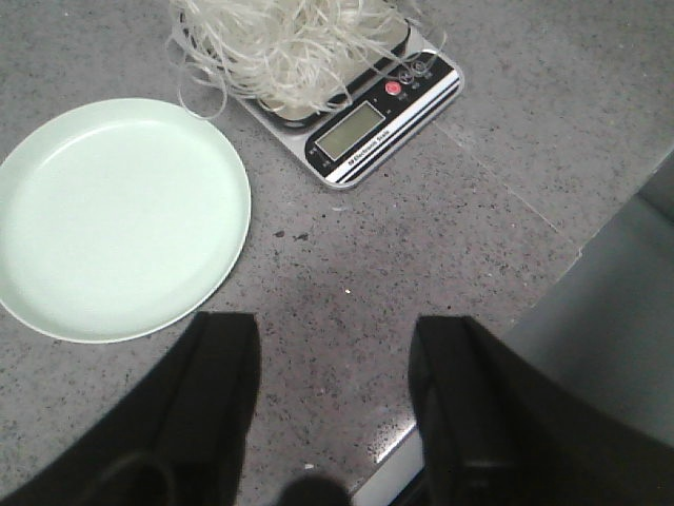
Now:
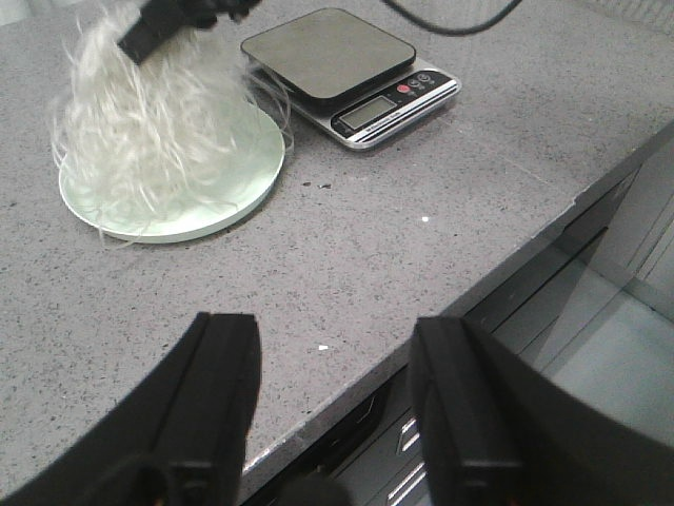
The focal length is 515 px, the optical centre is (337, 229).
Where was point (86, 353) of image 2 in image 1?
hidden
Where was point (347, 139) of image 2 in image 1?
[325, 178]
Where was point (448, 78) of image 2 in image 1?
[449, 67]
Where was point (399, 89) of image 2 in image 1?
[388, 88]
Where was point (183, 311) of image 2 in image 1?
hidden
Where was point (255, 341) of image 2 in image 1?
on the gripper
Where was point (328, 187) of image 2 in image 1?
[304, 238]
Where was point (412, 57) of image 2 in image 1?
[406, 37]
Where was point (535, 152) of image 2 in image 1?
[544, 177]
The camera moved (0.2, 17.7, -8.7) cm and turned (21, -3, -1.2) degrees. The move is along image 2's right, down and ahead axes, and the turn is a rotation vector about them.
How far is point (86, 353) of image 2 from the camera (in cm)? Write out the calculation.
In image 1: hidden, so can't triangulate
Depth by eye: about 33.5 cm
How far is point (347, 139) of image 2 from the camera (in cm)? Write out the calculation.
In image 1: (325, 178)
Lens distortion: small
Corrected for the turn = (325, 178) rotated by (-21, 3, 1.2) degrees = (351, 370)
Shift in y = 370 - 139 = 231 px
Pixels from centre = 370 - 229 = 141 px
Depth = (focal length * move down - pixels from centre * move ahead) / shift = (515 * 17.7 - 141 * (-8.7)) / 231 = (9115.5 - (-1226.7)) / 231 = 10342.2 / 231 = 44.8 cm
